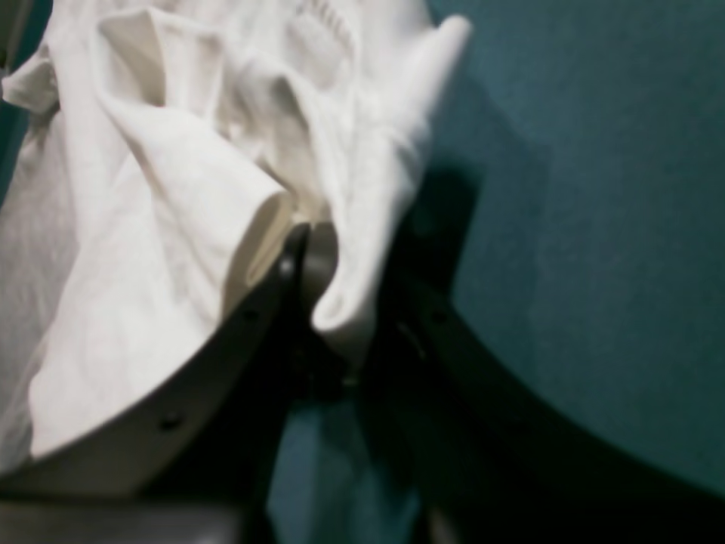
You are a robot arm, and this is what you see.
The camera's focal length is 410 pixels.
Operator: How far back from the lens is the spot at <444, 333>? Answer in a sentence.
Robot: The camera is separated from the spot at <444, 333> by 78 mm.
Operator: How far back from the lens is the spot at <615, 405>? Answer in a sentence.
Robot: The camera is separated from the spot at <615, 405> by 95 mm.
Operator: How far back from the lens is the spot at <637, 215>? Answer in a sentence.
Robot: The camera is separated from the spot at <637, 215> by 98 mm.
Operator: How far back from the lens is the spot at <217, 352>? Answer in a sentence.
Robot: The camera is separated from the spot at <217, 352> by 70 mm.
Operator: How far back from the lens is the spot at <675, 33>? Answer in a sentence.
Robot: The camera is separated from the spot at <675, 33> by 98 mm.
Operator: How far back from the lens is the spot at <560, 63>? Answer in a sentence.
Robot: The camera is separated from the spot at <560, 63> by 113 mm.
